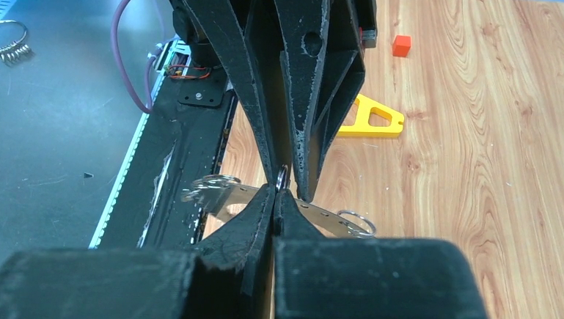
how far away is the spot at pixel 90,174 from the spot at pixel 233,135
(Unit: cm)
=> 20.8 cm
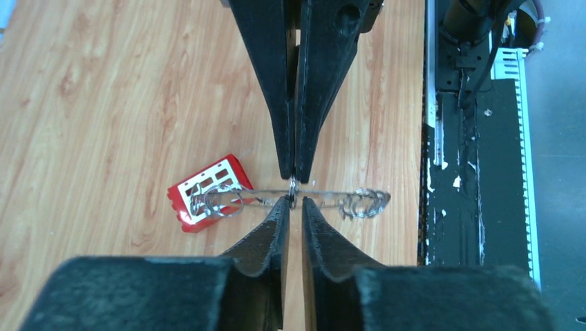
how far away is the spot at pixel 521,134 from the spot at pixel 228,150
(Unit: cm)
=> 39.5 cm
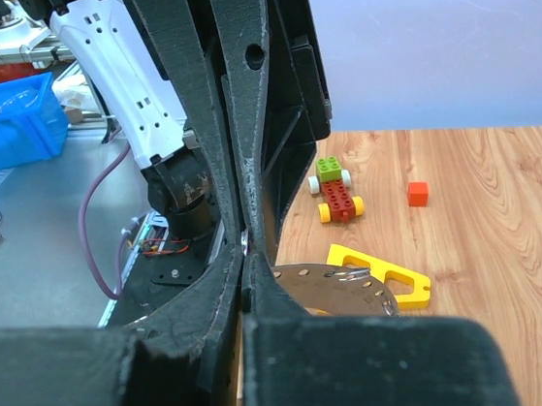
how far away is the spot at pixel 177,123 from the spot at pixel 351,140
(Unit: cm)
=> 34.6 cm
